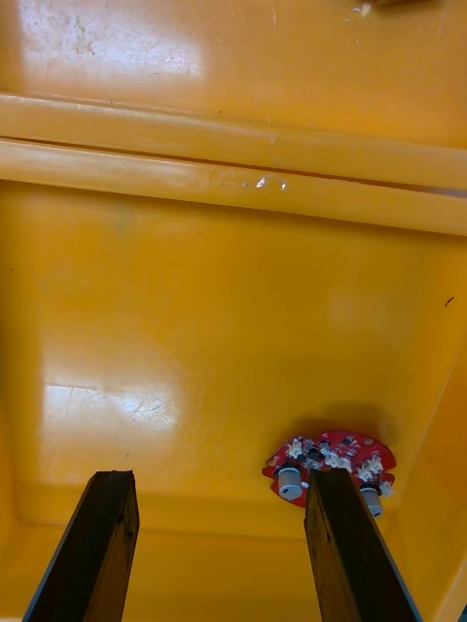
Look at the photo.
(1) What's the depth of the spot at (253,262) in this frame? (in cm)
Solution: 22.8 cm.
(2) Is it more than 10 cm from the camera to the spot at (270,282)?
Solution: Yes.
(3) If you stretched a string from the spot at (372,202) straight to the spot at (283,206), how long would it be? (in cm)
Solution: 3.6 cm.
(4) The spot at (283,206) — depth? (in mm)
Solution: 153 mm.
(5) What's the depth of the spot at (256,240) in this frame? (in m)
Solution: 0.223 m.
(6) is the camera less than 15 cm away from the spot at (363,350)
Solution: No.
